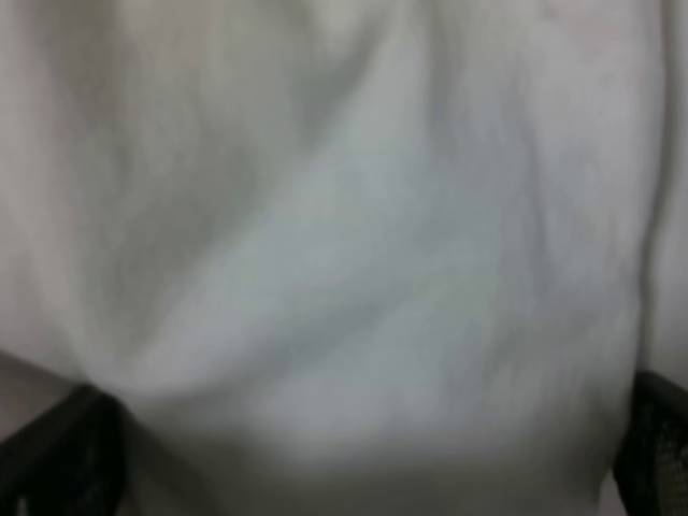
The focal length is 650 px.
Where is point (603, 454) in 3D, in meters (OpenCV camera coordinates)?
(0.046, 0.034, 0.116)

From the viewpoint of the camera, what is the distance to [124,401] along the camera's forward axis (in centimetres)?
10.8

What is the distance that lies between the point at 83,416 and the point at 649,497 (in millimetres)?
93

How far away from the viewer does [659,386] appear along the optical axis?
108 millimetres

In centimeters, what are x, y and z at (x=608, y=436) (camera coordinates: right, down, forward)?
(4.7, 3.1, 11.5)

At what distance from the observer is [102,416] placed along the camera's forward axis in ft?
0.36

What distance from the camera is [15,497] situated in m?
0.09

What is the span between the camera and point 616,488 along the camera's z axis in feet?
0.40

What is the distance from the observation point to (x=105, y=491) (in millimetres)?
111

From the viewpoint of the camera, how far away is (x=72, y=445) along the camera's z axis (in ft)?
0.33

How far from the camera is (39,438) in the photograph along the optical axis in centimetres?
9.6

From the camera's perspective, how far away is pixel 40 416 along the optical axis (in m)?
0.10

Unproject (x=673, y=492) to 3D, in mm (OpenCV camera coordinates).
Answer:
(51, 36, 101)
